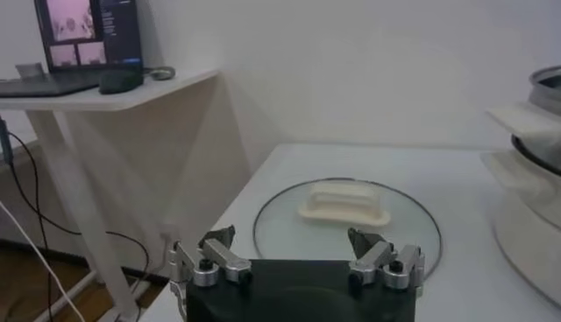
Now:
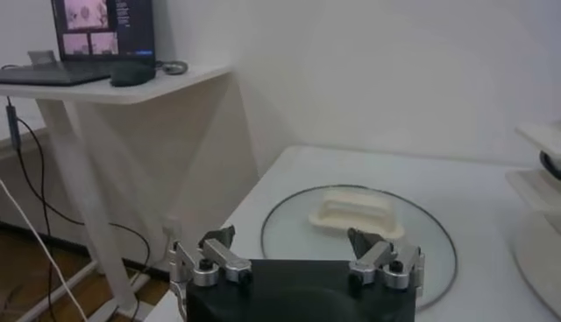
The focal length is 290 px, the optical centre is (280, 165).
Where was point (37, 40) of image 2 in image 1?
[24, 53]
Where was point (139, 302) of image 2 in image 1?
[141, 309]
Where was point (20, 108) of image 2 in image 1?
[10, 122]
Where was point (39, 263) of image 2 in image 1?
[38, 277]
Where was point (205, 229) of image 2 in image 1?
[203, 230]
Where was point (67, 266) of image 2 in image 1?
[67, 279]
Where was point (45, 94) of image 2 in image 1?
[34, 105]
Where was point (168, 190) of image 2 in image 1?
[163, 195]
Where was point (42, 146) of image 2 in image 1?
[35, 158]
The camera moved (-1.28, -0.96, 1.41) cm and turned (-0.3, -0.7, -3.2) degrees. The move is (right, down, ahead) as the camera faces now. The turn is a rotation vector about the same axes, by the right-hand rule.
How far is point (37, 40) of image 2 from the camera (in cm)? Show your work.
In image 1: (24, 53)
Lens distortion: small
With the camera's turn undone = (24, 53) rotated by (0.3, 0.7, 3.2) degrees = (36, 39)
Shift in x = 36 - 37 = -1 px, too small to triangulate
Depth by eye: about 94.8 cm
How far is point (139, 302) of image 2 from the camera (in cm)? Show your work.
In image 1: (141, 309)
Lens distortion: small
With the camera's turn undone = (141, 309) rotated by (0.3, 0.7, 3.2) degrees = (138, 298)
Shift in y = 298 - 302 = -4 px, too small to triangulate
Depth by eye: about 121.7 cm
